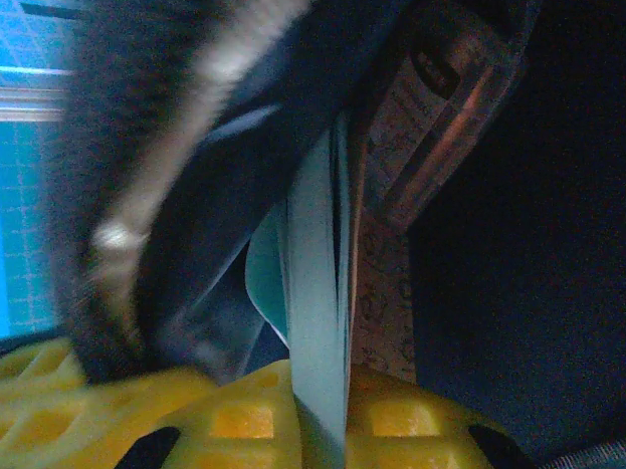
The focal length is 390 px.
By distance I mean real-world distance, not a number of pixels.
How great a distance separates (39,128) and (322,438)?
807mm

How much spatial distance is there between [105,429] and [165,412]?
0.011m

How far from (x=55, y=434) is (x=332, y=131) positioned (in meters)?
0.081

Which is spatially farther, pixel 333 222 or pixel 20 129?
pixel 20 129

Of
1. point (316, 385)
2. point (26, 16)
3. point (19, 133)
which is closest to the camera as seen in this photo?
point (316, 385)

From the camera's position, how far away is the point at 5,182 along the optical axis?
25.70 inches

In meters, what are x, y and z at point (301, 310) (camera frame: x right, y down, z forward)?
(-0.002, 0.014, 0.071)

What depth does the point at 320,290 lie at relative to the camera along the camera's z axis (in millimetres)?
69

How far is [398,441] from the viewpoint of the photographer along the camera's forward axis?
0.059m

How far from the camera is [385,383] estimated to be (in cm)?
7.9

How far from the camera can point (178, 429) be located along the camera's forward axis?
2.48 inches

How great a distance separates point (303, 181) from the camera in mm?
75

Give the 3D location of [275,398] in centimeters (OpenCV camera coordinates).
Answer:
(-0.7, 3.0, 7.2)

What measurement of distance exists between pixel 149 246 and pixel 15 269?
0.740 metres

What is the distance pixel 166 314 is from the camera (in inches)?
3.39

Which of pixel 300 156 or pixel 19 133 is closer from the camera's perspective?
pixel 300 156

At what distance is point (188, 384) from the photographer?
83 millimetres

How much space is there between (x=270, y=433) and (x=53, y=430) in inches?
1.86

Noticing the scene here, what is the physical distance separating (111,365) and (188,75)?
0.062 m

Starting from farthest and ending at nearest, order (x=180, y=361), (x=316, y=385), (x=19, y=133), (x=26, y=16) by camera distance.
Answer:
(x=19, y=133), (x=26, y=16), (x=180, y=361), (x=316, y=385)

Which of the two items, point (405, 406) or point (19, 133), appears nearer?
point (405, 406)

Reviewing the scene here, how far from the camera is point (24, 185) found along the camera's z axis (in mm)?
664

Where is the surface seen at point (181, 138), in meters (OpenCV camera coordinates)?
(-0.020, -0.015, 0.061)
